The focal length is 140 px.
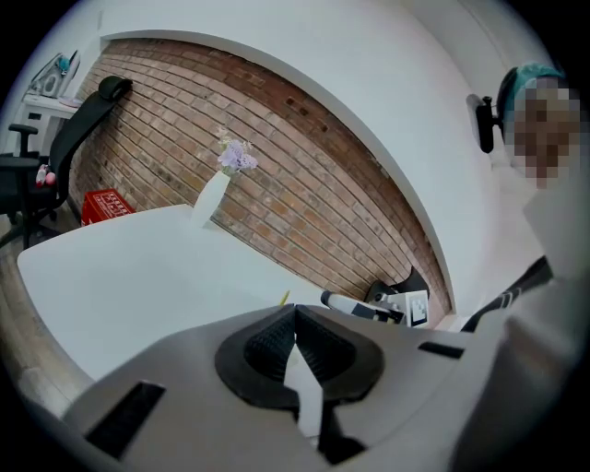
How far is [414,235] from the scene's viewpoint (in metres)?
0.76

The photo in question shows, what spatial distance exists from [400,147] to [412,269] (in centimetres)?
64.6

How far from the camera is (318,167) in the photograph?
1.880 feet

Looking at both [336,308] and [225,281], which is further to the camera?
[225,281]

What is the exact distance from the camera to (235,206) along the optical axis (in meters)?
0.58

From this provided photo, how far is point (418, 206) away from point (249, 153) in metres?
0.87

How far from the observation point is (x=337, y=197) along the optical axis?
24.60 inches

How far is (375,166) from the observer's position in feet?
1.97

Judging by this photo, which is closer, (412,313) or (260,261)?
(412,313)

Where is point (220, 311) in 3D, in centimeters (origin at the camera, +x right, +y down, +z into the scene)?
(-16.2, 16.7, 26.8)

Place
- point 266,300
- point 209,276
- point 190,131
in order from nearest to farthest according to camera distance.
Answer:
1. point 209,276
2. point 266,300
3. point 190,131

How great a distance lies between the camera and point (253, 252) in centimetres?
61.4

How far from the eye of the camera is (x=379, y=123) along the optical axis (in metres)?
0.41

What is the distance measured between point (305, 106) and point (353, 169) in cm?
36.2

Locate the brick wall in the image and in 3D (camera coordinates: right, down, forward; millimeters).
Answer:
(305,174), at (52, -268, 576)

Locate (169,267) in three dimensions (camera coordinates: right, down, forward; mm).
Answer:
(-288, 73, 255)

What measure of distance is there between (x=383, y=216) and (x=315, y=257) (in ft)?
1.44

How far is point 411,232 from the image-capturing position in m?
0.75
